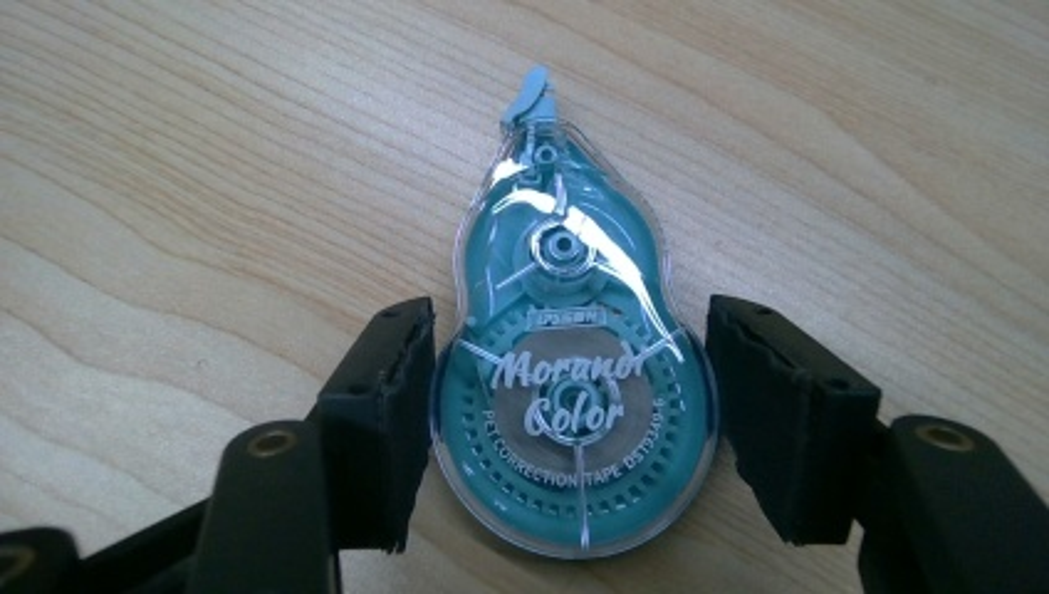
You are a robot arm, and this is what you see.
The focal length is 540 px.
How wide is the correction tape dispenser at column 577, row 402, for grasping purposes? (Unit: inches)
About 1.5 in.
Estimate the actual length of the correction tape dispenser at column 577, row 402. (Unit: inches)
About 2.7 in.
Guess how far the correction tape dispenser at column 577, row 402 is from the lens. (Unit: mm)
About 92 mm.
